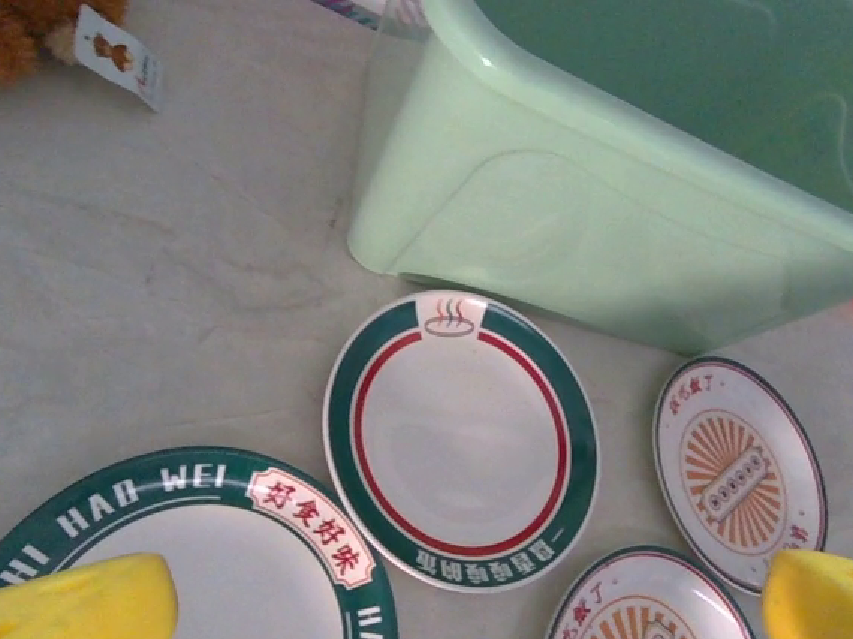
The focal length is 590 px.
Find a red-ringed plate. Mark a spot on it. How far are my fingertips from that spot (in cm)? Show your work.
Where the fingertips would meet: at (467, 583), depth ≈ 9.3 cm
Red-ringed plate: at (461, 442), depth ≈ 36.2 cm
Ahead = object depth − fingertip depth = 36.2 − 9.3 = 26.9 cm
Right of the fingertips ≈ -0.2 cm
Down from the fingertips ≈ 1.5 cm
Total distance = √(ahead² + right² + down²) = √(26.9² + (-0.2)² + 1.5²) = 26.9 cm
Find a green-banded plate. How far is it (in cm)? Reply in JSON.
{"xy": [217, 599], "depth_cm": 27.3}
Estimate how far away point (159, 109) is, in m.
0.348
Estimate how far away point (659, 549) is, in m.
0.378
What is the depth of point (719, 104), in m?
0.501
